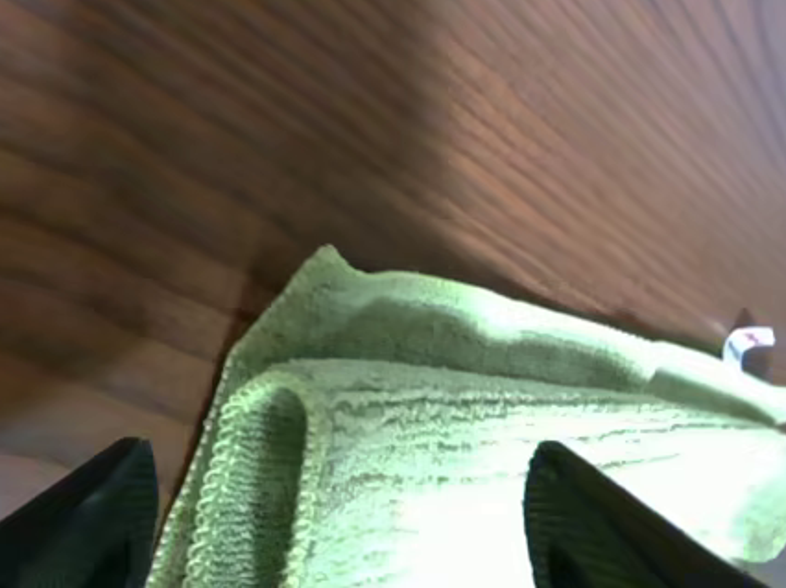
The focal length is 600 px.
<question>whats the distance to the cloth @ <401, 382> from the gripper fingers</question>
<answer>~0.03 m.</answer>
